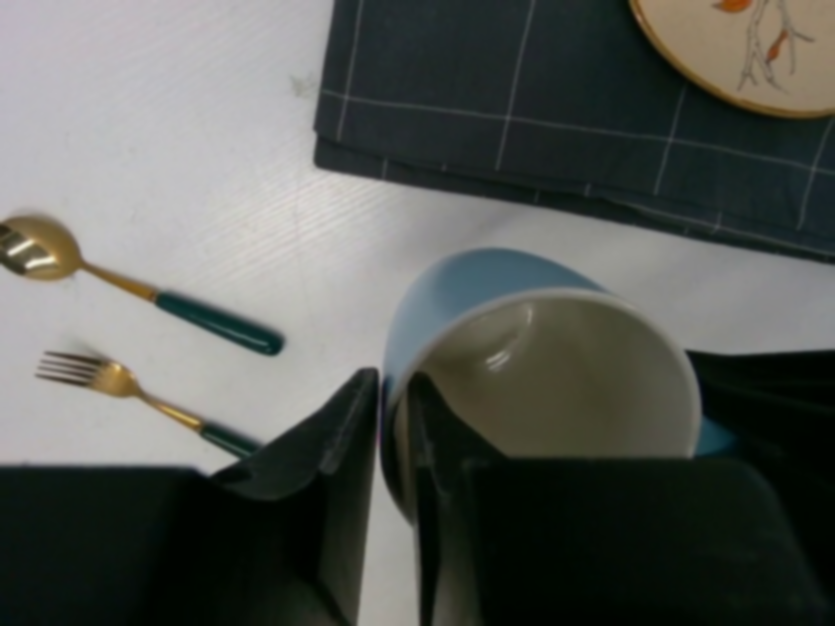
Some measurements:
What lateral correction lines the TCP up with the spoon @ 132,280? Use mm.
left by 175
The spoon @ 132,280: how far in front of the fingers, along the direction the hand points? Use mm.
145
